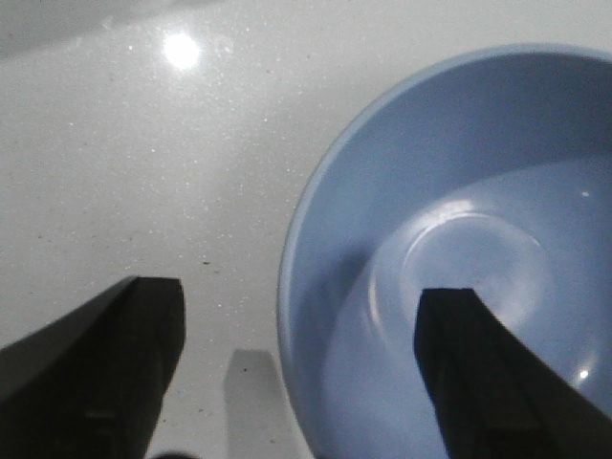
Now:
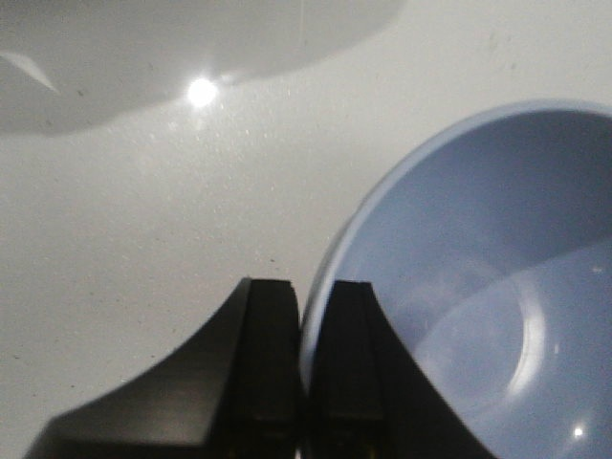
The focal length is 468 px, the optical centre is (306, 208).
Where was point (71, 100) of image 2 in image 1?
out of view
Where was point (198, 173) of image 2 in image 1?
[118, 130]
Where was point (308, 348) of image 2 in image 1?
moved
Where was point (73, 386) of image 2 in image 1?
out of view
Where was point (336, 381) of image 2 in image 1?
on the gripper
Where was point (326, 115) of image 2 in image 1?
[296, 43]
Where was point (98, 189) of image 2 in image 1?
out of view
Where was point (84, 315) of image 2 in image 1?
out of view
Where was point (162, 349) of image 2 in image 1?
hidden
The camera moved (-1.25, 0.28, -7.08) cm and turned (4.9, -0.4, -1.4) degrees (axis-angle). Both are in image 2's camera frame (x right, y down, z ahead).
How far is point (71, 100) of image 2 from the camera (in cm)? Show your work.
Match in image 1: out of view, so can't triangulate
Depth by eye ≈ 26.7 cm
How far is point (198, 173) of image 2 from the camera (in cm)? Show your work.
Match in image 1: (118, 130)
Lens distortion: small
Corrected for the turn = (118, 130) rotated by (-4.9, 0.4, 1.4) degrees = (125, 166)
Disparity in x = 125 - 198 = -73 px
Pixels from centre = 125 - 306 = -181 px
Depth = (focal length · move right - pixels from centre · move ahead) / disparity = (468 · (-1.25) - (-181) · (-7.08)) / (-73) = (-585 - 1281.48) / (-73) = -1866.48 / (-73) = 25.6 cm
